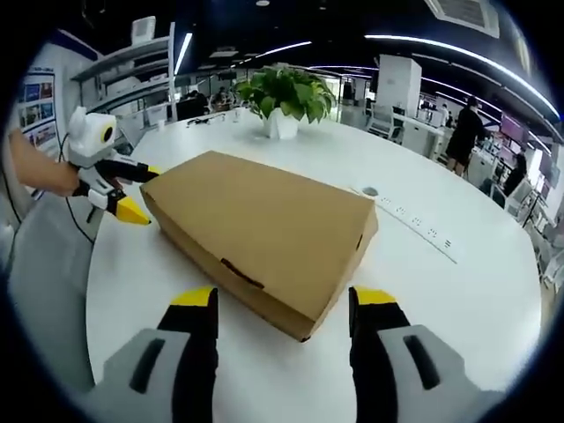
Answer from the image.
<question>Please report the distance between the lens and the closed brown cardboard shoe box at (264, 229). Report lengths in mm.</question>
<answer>158 mm</answer>
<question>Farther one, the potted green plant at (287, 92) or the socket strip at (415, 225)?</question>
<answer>the potted green plant</answer>
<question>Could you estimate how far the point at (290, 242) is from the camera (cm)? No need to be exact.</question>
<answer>15 cm</answer>
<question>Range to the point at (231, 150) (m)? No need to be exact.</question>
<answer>0.60 m</answer>
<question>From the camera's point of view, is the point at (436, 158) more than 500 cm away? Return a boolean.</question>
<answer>false</answer>
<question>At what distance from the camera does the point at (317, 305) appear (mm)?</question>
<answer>103 mm</answer>
